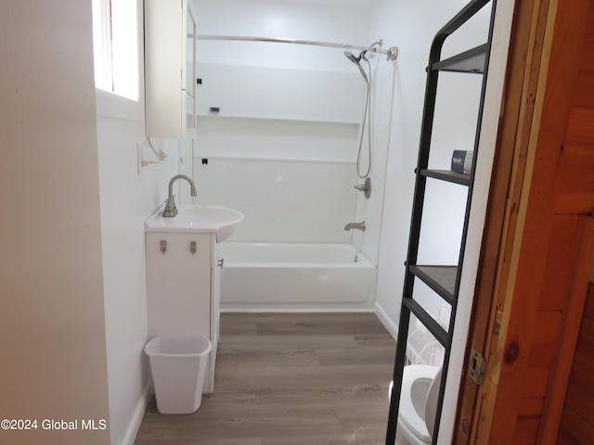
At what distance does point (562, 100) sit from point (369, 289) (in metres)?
2.82

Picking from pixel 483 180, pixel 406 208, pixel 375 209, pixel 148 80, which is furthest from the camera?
pixel 375 209

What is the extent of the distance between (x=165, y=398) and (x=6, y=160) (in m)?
1.80

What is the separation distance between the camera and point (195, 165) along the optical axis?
150 inches

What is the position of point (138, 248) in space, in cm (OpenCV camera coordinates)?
(-75, 13, 193)

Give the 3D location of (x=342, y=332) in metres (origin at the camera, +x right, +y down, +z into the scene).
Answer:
(0.34, 0.82, 3.01)

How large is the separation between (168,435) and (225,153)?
2.57m

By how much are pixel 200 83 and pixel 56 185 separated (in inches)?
129

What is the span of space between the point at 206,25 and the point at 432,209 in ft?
8.60

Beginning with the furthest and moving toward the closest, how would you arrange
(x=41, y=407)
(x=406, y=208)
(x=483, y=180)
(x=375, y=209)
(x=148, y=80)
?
(x=375, y=209) → (x=406, y=208) → (x=148, y=80) → (x=483, y=180) → (x=41, y=407)

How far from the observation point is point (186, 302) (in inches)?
84.0

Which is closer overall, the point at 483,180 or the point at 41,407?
the point at 41,407

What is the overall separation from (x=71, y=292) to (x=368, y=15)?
12.4ft

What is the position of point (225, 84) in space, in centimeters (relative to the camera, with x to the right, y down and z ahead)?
(-65, -126, 369)

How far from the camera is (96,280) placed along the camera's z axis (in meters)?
0.87

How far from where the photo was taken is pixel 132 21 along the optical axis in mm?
1775

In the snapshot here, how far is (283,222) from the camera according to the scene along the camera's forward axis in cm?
404

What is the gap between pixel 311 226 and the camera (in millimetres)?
4059

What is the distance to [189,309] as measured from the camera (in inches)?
84.2

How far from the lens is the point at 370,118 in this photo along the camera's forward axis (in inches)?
143

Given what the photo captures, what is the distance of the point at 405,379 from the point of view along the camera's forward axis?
1624 mm

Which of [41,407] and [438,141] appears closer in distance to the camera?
[41,407]
